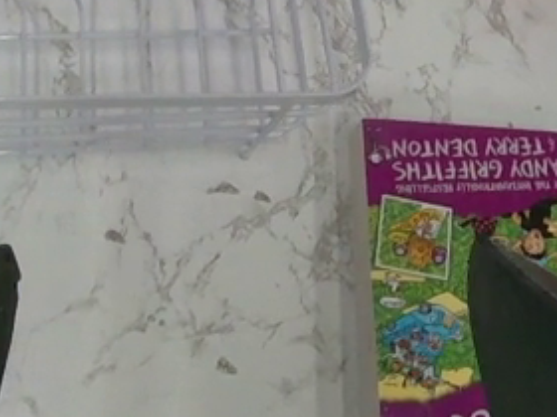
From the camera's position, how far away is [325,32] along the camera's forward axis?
1.452 ft

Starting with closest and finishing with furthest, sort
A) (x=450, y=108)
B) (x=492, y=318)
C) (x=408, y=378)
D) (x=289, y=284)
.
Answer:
(x=492, y=318) → (x=408, y=378) → (x=289, y=284) → (x=450, y=108)

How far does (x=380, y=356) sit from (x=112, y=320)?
0.427ft

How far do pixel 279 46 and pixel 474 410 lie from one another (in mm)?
219

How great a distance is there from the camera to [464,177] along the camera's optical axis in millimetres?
411

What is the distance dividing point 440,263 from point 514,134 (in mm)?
88

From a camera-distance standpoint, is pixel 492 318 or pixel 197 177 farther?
pixel 197 177

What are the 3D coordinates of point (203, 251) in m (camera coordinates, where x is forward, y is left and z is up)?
(0.399, 0.038, -0.021)

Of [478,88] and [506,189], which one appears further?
[478,88]

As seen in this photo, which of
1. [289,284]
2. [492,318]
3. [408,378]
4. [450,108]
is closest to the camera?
[492,318]

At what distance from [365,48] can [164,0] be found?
11.7 centimetres

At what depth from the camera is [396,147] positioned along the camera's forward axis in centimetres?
40.8

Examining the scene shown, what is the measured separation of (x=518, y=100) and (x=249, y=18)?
16.5cm

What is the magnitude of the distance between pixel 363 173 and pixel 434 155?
41 millimetres

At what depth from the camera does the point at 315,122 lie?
17.01 inches

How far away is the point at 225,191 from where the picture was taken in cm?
41.0

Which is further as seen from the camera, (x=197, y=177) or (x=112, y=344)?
(x=197, y=177)

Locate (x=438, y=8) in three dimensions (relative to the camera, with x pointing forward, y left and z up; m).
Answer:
(0.470, -0.097, 0.121)

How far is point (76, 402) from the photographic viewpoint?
36.7 cm

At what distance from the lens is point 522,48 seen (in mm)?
473

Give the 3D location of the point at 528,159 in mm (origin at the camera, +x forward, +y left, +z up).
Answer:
(423, -134, 27)

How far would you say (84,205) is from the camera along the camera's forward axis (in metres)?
0.39

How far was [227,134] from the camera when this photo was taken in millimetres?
419
